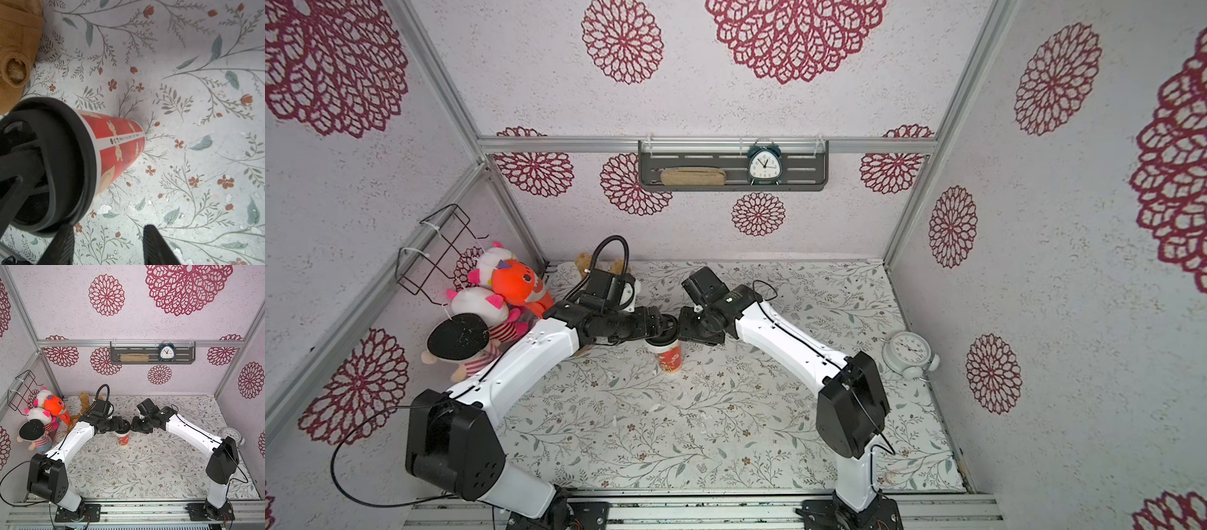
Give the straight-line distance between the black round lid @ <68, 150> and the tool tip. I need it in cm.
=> Approx. 5.0 centimeters
